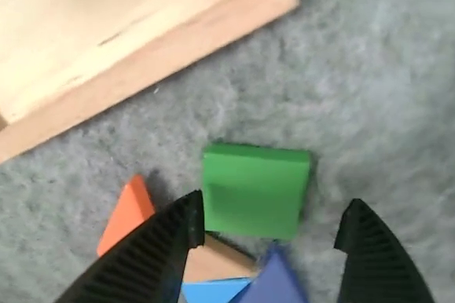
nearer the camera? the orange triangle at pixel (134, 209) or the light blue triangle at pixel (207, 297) The orange triangle
